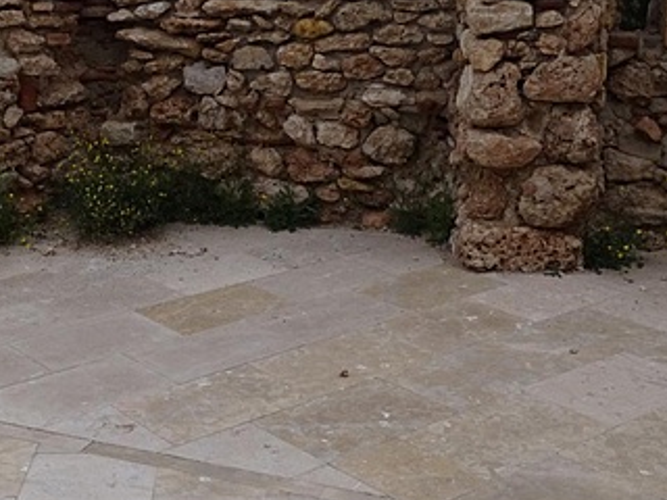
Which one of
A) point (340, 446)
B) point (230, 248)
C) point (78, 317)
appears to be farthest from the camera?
point (230, 248)

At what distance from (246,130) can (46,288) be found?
155 cm

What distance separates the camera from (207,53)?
5.81m

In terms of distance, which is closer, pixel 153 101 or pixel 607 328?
pixel 607 328

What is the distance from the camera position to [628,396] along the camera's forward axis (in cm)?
400

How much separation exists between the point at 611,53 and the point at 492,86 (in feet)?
2.74

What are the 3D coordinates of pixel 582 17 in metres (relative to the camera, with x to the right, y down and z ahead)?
(1.12, -1.05, 4.97)

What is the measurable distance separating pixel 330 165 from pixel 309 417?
2.36m

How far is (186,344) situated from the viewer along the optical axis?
14.1 feet

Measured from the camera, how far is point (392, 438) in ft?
11.9

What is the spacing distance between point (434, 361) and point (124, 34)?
8.88 ft

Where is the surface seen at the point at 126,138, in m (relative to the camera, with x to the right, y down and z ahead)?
(-1.15, -0.62, 5.96)

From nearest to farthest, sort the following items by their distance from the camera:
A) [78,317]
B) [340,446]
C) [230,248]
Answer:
1. [340,446]
2. [78,317]
3. [230,248]

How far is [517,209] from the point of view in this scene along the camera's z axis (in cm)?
523

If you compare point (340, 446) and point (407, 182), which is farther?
point (407, 182)

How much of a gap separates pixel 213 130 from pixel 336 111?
691 millimetres

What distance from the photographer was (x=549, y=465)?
3495 mm

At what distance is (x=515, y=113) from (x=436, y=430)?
1891mm

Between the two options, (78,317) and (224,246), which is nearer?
(78,317)

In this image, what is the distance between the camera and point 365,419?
374 cm

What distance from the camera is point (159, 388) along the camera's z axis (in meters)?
3.91

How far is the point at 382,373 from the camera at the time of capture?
4.11 m

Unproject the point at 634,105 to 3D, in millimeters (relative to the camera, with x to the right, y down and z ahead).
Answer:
(1493, -733, 5593)
